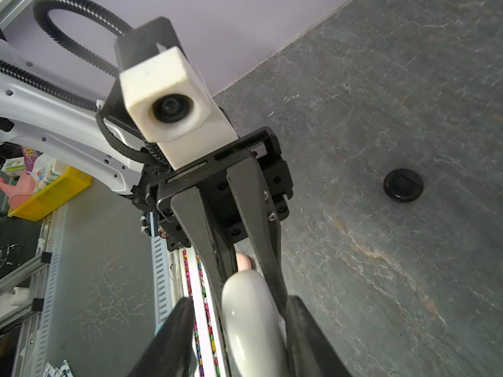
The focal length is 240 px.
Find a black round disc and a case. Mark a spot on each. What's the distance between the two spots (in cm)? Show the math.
Black round disc: at (403, 184), depth ≈ 35.7 cm
Case: at (251, 320), depth ≈ 9.7 cm
Difference across the image ≈ 23.9 cm
Depth difference = 35.7 - 9.7 = 26.0 cm
Straight-line distance = √(difference across the image² + depth difference²) = √(23.9² + 26.0²) = 35.3 cm
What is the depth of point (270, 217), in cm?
16.8
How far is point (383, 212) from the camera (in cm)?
37.3
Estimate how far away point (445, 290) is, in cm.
30.5
